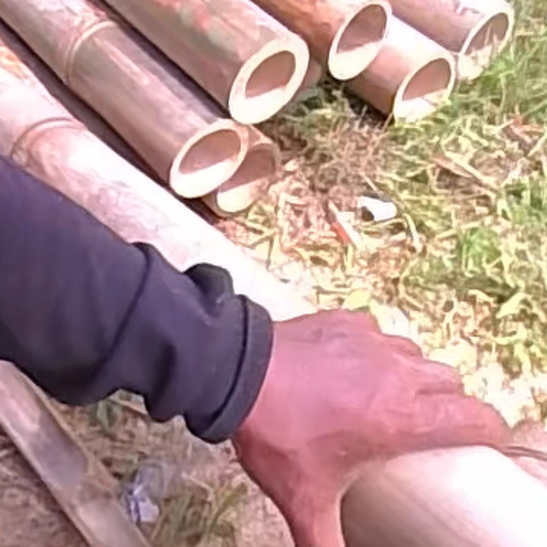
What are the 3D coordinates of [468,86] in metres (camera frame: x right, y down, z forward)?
(0.216, -0.208, 0.953)

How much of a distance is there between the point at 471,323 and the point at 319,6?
0.299m

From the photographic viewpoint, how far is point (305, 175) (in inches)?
34.57

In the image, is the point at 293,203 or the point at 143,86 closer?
the point at 143,86

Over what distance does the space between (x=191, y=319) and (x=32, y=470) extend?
315 millimetres

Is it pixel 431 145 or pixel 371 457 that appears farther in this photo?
pixel 431 145

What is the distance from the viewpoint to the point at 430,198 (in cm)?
86.0

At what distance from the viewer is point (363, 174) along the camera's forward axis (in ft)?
2.862

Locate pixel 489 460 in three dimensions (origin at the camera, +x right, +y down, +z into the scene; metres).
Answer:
(0.108, 0.091, 0.464)

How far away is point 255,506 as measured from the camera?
654mm

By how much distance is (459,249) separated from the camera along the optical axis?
0.819 m

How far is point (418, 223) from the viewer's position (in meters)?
0.845

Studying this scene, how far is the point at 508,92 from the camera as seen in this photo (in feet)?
3.084

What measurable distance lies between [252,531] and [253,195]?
1.065ft

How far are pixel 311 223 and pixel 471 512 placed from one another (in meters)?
0.437

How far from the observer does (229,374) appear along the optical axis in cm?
41.7

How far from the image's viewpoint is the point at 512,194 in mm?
861

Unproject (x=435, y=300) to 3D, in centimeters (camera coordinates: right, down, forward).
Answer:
(14.0, 2.1, 77.6)

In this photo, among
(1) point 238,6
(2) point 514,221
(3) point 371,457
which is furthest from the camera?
(2) point 514,221

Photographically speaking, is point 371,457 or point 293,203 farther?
point 293,203

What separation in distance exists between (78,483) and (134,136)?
27.9 cm

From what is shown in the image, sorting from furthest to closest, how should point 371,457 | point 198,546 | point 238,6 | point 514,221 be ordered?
point 514,221
point 238,6
point 198,546
point 371,457

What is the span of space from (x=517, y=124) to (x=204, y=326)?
61.9 centimetres
